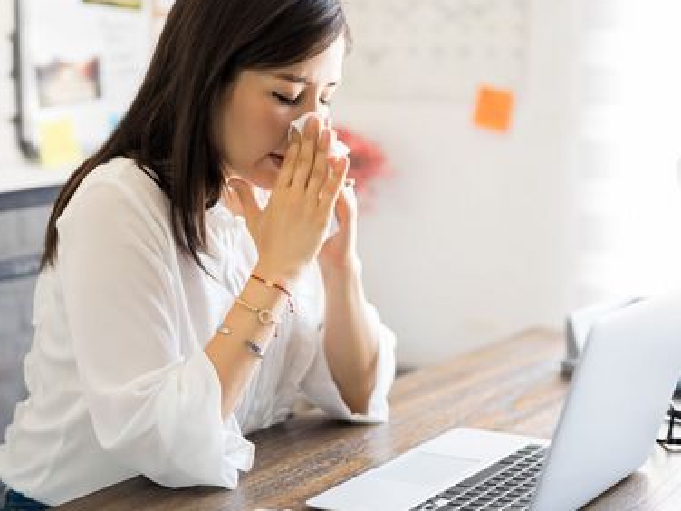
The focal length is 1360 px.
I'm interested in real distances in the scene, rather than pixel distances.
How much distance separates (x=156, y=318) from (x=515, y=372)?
644 millimetres

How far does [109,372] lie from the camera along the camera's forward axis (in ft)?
4.67

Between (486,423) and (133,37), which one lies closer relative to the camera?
(486,423)

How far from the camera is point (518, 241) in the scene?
301 cm

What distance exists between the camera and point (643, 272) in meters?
2.85

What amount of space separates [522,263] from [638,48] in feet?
1.78

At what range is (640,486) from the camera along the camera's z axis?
4.65 ft

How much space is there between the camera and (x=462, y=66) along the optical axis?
3.02 metres

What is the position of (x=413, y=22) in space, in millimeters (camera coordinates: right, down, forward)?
(165, -524, 3060)

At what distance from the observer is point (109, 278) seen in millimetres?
1445

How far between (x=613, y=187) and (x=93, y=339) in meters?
1.67

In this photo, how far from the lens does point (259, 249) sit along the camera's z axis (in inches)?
59.7

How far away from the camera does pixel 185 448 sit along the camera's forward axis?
1373 mm

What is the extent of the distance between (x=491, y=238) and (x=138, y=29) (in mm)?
918

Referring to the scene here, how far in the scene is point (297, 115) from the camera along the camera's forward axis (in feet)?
5.14

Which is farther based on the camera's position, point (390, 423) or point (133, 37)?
point (133, 37)

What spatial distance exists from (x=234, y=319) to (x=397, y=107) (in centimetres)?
171

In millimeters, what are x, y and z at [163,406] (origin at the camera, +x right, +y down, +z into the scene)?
(-180, 154, 1387)

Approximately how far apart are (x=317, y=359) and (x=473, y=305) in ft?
4.56

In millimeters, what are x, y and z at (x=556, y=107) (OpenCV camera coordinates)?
(462, -315, 2904)

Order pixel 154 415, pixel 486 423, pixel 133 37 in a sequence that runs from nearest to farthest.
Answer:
pixel 154 415 < pixel 486 423 < pixel 133 37

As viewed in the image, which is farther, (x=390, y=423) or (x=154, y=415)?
(x=390, y=423)

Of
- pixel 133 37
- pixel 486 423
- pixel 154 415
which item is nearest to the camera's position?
pixel 154 415
